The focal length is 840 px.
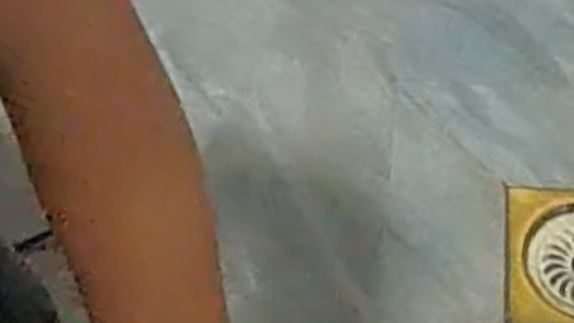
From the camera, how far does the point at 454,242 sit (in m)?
0.54

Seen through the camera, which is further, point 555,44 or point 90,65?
point 555,44

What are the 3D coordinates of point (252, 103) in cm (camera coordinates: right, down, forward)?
(-2.4, -4.1, 59.8)

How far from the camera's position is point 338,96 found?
59.9 cm

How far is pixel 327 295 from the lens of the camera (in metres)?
0.52

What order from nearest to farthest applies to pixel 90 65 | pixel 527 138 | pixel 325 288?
pixel 90 65 < pixel 325 288 < pixel 527 138

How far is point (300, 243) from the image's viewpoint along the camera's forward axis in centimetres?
54.1

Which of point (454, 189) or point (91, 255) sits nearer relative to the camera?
point (91, 255)

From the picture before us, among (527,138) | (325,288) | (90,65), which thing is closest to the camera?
(90,65)

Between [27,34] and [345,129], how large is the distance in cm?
32.6

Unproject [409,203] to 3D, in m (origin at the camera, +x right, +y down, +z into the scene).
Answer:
(0.083, 0.028, 0.559)

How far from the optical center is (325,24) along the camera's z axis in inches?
24.99

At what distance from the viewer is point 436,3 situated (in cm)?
63.8

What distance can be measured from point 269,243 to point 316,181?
2.29 inches

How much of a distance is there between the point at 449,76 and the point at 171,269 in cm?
34.4

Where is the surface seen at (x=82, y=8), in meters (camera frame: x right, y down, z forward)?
(-0.070, -0.053, 0.294)

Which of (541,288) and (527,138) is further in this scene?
(527,138)

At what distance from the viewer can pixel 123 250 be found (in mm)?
314

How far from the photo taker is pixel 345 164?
22.61 inches

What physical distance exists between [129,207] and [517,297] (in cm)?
29.9

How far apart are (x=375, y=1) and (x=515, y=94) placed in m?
0.13

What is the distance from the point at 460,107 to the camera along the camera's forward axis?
0.59 m

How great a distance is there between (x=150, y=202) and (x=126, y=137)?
2.5 cm
